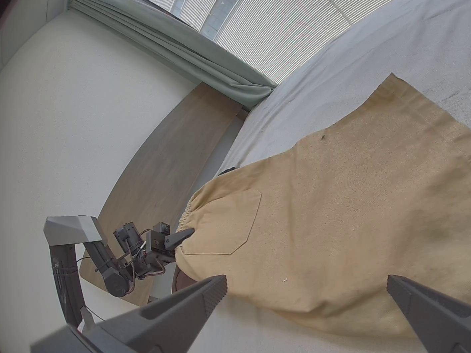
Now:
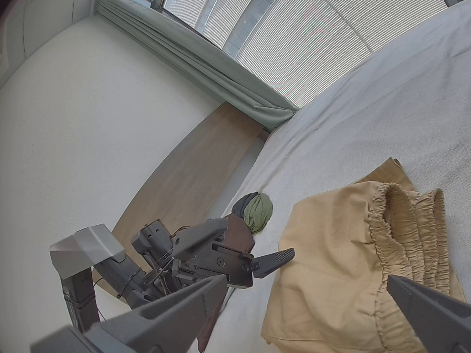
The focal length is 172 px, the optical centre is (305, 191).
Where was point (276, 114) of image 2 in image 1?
[254, 91]
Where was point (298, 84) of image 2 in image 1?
[276, 60]
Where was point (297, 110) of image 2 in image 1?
[275, 86]
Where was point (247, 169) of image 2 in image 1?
[227, 149]
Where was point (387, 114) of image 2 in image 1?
[358, 75]
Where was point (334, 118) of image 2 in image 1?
[309, 87]
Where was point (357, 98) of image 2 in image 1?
[332, 66]
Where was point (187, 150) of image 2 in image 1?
[165, 134]
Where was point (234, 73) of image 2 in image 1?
[210, 52]
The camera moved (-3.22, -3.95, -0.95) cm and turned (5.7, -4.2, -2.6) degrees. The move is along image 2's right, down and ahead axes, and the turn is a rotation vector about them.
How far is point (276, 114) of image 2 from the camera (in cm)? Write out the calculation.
In image 1: (254, 91)
Lens distortion: too large to triangulate
Depth ~ 121.3 cm
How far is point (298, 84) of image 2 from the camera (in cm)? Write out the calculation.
In image 1: (276, 60)
Lens distortion: too large to triangulate
Depth ~ 113.9 cm
